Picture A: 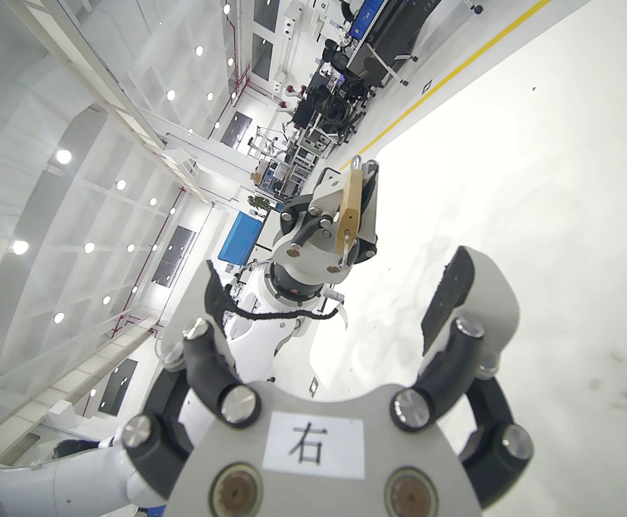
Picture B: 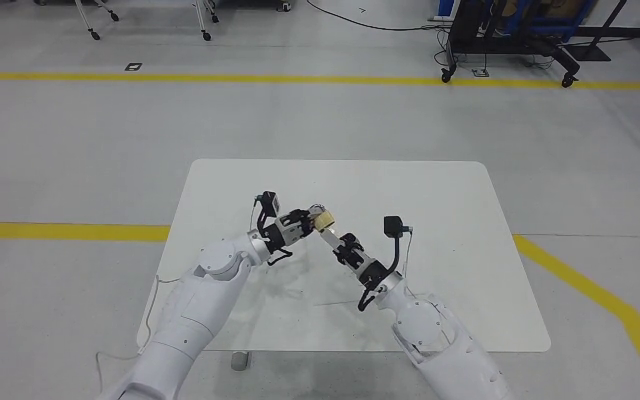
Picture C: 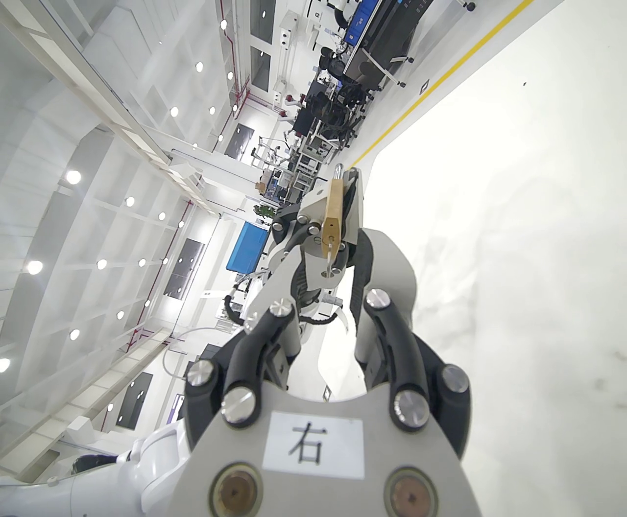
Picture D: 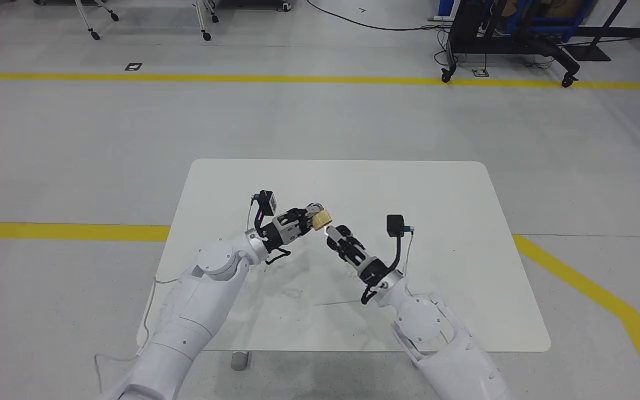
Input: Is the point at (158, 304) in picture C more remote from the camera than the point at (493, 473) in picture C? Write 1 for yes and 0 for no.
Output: 1
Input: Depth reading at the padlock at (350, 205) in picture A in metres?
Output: Along the camera's viewing axis, the padlock at (350, 205) in picture A is 0.14 metres out.
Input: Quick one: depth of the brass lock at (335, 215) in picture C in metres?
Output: The z-distance from the camera to the brass lock at (335, 215) in picture C is 0.14 metres.
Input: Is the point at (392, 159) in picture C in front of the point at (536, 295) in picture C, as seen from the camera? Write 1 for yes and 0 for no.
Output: 0
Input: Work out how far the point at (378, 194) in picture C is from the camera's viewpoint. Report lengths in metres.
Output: Along the camera's viewing axis, the point at (378, 194) in picture C is 0.55 metres out.
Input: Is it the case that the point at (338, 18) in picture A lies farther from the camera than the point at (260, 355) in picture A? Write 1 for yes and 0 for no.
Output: 1
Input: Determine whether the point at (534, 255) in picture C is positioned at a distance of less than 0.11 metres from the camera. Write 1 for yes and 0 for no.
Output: 0
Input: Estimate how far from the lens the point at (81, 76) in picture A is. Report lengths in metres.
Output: The point at (81, 76) in picture A is at a depth of 2.36 metres.
